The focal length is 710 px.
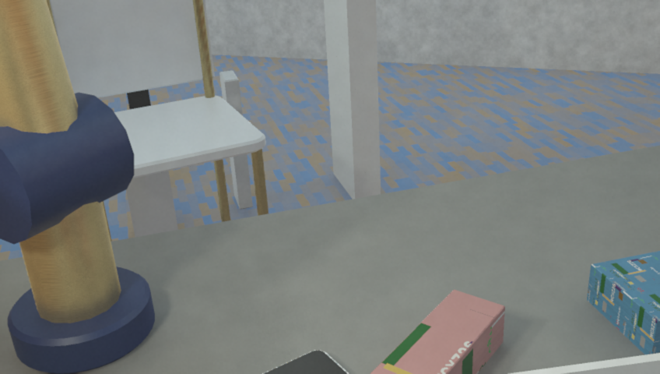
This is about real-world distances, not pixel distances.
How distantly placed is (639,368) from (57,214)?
1.358 feet

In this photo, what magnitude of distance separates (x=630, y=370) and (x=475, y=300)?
0.279 m

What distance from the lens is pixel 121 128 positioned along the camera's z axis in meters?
0.572

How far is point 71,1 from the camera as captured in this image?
176.3cm

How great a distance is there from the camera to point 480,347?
54.9 cm

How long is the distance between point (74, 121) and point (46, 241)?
96 mm

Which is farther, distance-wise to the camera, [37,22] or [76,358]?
[76,358]

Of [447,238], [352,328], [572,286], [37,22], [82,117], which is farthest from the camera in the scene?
[447,238]

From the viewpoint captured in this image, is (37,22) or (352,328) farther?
(352,328)

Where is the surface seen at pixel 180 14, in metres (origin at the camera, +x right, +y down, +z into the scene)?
(-0.397, -0.457, 1.888)

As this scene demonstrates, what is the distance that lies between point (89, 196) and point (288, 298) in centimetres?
20.9

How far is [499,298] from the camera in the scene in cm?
64.9

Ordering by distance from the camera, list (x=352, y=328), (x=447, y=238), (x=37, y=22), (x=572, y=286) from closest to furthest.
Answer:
(x=37, y=22), (x=352, y=328), (x=572, y=286), (x=447, y=238)

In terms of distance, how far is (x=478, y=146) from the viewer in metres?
2.779

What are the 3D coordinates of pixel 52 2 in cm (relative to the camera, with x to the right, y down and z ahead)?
(-68.0, -45.1, 174.6)

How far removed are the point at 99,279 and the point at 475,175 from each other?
207.1cm

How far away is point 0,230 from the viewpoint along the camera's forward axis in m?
0.547

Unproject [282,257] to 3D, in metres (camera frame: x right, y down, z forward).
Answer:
(-0.049, 0.073, 0.736)

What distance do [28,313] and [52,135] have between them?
6.72 inches

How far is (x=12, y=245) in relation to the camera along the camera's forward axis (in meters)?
2.238

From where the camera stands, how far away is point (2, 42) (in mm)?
501

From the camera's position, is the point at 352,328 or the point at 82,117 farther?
the point at 352,328

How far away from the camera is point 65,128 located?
53.8 cm
